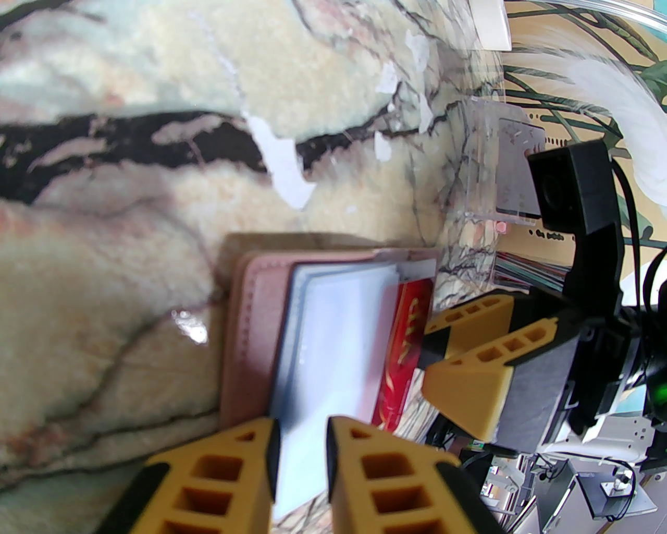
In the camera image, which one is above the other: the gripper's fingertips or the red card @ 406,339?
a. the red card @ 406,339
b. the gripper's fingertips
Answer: a
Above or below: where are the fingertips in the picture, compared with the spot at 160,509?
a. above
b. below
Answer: a
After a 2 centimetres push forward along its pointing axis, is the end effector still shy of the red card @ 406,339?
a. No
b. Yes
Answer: b
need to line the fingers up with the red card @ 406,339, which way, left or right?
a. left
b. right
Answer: b
